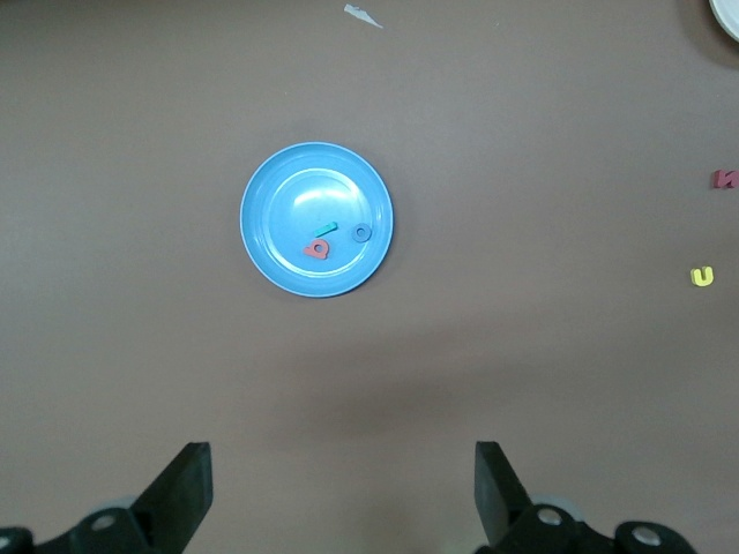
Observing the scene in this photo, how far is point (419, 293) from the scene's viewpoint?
23.77 inches

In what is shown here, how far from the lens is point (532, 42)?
0.557m

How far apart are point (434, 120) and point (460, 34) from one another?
0.110 metres

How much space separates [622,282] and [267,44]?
1.837 feet

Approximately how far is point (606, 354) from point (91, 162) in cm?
74.6

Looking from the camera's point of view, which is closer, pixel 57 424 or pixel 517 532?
pixel 517 532

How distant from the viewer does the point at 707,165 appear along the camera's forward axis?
0.567m

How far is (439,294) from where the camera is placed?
0.603 metres

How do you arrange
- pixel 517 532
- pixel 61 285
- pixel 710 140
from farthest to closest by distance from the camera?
1. pixel 61 285
2. pixel 710 140
3. pixel 517 532

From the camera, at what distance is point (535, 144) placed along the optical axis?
57.3 centimetres

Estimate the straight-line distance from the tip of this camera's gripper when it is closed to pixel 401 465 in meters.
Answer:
0.513

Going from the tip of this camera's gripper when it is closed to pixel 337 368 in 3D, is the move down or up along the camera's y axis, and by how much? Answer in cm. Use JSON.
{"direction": "down", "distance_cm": 5.8}

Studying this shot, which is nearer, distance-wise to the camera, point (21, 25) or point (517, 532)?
point (517, 532)

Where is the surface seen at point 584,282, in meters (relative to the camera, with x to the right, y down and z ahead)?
(0.281, 0.000, 0.592)

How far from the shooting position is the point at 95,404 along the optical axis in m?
0.646

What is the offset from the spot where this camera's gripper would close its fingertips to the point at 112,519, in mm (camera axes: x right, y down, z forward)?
(-51, -7, -61)

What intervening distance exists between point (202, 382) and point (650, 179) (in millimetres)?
663

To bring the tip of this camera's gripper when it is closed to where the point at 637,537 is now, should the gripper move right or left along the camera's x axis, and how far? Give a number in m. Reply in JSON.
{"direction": "right", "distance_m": 0.067}

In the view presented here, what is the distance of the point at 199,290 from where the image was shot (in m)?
0.618

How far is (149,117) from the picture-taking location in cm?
59.2

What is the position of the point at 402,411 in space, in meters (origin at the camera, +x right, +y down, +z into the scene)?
(0.041, 0.181, 0.624)

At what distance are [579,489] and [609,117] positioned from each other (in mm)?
507

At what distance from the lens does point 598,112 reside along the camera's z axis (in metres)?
0.565

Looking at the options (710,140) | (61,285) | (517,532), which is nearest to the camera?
(517,532)

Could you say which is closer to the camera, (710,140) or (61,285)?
(710,140)

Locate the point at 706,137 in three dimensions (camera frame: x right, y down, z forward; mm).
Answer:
(423, -183, 563)

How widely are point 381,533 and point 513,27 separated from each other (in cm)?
71.3
